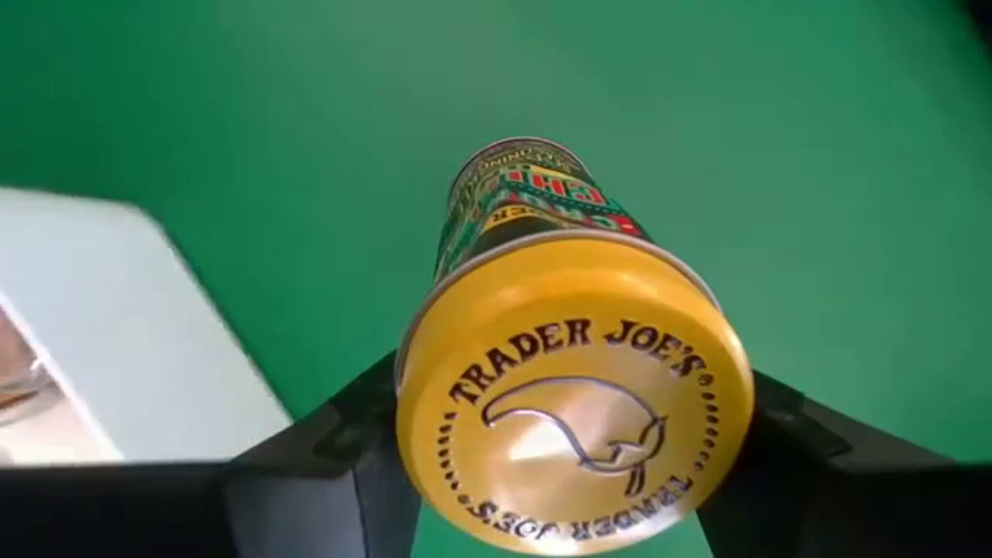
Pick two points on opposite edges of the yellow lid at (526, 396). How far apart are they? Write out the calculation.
True size ≈ 4.8 cm
Endpoints: (400, 396), (752, 396)
Size in the image = 752 − 400 = 352 px
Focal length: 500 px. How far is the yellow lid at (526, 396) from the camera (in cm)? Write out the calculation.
Distance = focal length × true size ÷ size in the image = 500 × 4.8 ÷ 352 = 6.8 cm
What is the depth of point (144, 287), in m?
0.176
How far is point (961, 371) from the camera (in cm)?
19.9
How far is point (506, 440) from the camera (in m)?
0.070
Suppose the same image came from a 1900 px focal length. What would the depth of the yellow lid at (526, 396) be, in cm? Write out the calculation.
Distance = focal length × true size ÷ size in the image = 1900 × 4.8 ÷ 352 = 25.9 cm
